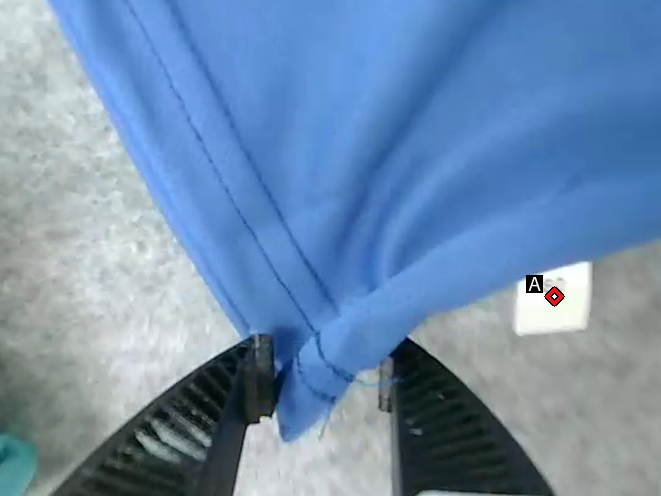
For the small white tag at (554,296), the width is 1.8 cm.
